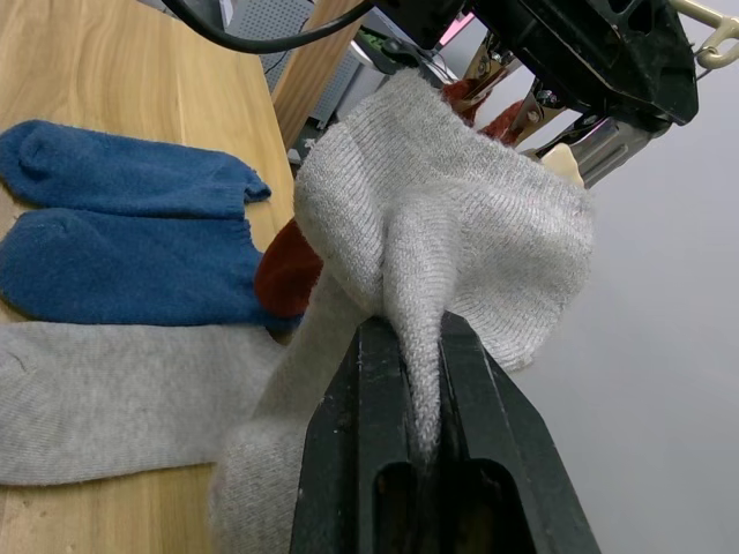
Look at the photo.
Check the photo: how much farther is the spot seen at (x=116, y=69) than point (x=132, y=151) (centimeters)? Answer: 6.6
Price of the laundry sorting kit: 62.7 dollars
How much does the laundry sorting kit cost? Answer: The laundry sorting kit costs 62.7 dollars.
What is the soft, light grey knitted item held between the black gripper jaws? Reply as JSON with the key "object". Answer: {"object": "sock"}
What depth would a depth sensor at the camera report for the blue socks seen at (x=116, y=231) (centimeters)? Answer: 28.1
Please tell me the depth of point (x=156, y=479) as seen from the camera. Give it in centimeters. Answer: 21.3
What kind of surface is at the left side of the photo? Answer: It is a light-coloured wooden surface, like a tabletop.
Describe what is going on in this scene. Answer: A black gripper is holding up a light grey sock in front of the camera. Blue socks and another grey sock lie on a wooden surface to the left, with something dark red behind the held sock. Black mechanical parts and a cable are visible at the top, and a plain pale wall fills the right side.
